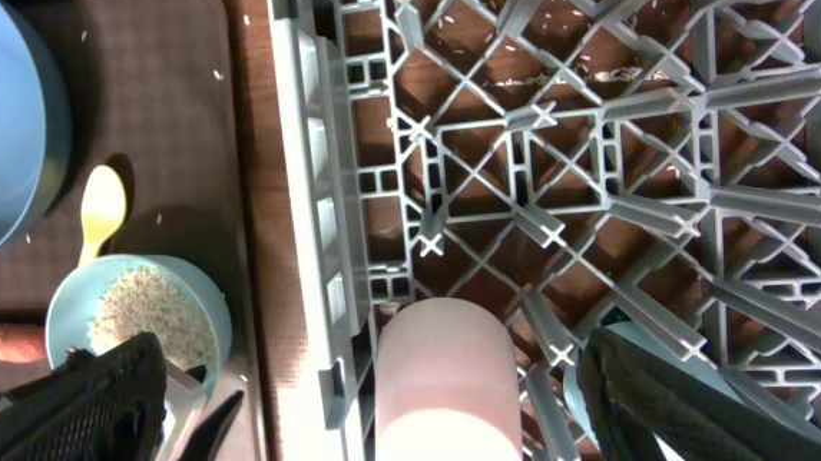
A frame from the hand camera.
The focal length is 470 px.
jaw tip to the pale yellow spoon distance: 287 millimeters.
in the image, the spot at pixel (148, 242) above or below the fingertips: Above.
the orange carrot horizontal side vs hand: Left.
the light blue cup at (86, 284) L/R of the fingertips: Left.
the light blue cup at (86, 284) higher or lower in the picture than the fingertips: Higher.
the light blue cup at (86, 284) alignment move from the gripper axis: 182 millimeters to the left, then 103 millimeters down.
